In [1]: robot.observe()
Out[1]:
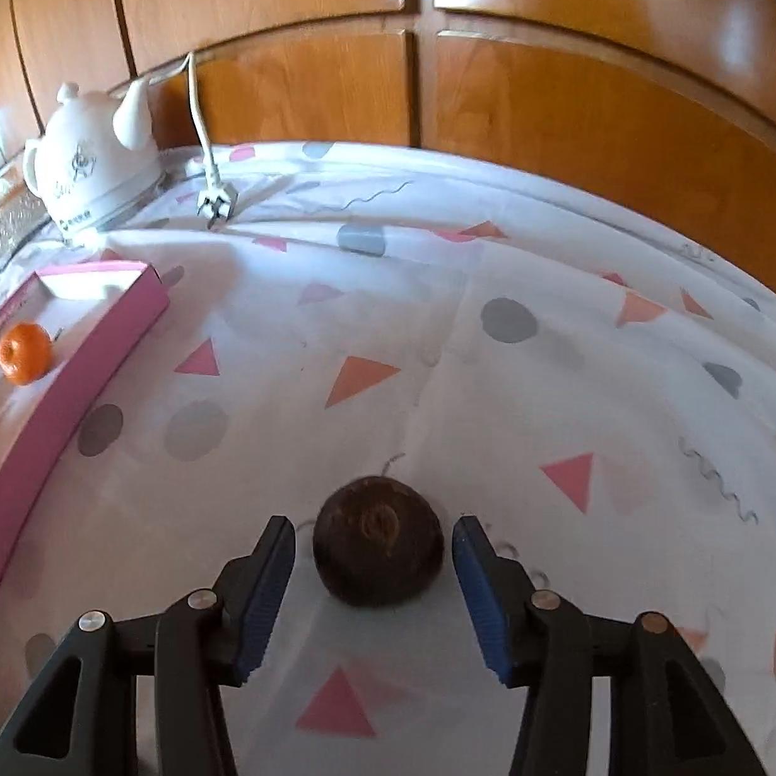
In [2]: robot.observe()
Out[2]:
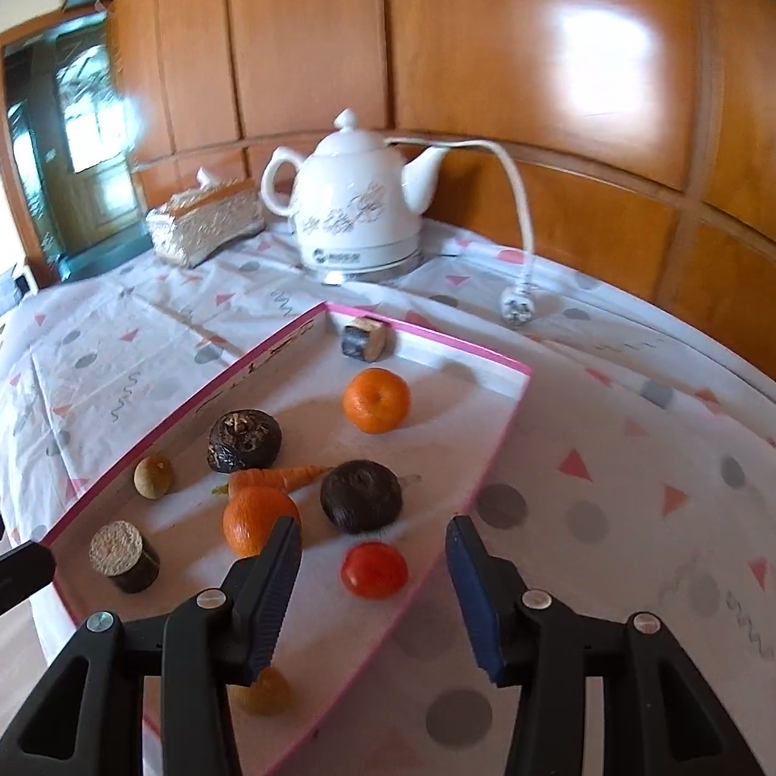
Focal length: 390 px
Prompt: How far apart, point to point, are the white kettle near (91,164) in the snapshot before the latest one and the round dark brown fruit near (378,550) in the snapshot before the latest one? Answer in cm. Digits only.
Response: 43.0

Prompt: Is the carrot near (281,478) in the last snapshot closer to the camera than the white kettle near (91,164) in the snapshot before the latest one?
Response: yes

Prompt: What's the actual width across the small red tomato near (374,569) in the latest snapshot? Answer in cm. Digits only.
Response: 3.1

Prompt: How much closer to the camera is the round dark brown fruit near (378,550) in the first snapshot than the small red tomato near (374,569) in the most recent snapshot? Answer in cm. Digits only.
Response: 5.3

